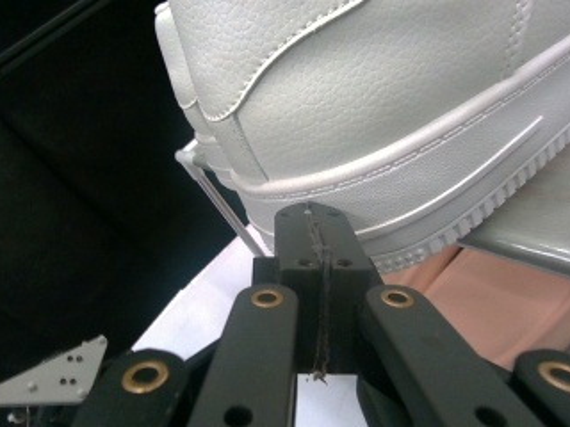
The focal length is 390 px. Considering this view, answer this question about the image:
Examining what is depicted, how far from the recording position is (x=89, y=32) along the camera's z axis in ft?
3.365

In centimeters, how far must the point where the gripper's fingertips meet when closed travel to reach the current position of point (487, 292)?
22.1

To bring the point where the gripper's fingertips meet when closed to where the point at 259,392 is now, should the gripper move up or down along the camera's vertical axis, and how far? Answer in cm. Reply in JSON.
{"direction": "down", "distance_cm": 1.7}

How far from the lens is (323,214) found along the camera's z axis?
0.109 metres

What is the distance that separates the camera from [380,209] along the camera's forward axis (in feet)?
0.367

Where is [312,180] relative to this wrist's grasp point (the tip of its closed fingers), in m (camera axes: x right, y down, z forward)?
(0.003, -0.016, 0.004)

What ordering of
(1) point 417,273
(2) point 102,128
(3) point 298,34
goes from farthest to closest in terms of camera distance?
(2) point 102,128 > (1) point 417,273 > (3) point 298,34

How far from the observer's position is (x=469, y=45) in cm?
9.3

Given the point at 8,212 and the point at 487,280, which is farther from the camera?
the point at 8,212

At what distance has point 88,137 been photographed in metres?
1.093

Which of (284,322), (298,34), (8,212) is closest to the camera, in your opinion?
(284,322)

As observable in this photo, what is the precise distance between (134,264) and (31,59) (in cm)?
64.7

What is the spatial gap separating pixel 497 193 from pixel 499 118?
2.0 cm

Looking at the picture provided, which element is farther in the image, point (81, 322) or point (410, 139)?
point (81, 322)

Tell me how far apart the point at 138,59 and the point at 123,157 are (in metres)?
0.290

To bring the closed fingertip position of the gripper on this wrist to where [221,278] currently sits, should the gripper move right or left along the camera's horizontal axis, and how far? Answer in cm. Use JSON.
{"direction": "left", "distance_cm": 8.8}

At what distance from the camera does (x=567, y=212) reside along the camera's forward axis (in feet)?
0.389

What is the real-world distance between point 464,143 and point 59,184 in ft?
3.918

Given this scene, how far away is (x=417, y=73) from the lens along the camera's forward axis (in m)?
0.094

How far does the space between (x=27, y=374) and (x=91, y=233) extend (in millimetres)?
949

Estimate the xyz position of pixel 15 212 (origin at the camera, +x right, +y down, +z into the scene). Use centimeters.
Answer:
(-72.8, -0.2, 101.7)

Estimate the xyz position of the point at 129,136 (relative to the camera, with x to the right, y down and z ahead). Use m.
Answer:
(-0.472, -0.235, 1.157)

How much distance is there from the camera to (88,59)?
3.426 feet

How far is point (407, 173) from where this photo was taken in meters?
0.103

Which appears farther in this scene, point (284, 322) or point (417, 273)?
point (417, 273)

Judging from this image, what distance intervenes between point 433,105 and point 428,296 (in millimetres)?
234

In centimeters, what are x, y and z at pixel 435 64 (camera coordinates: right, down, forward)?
(3.6, -3.6, 9.3)
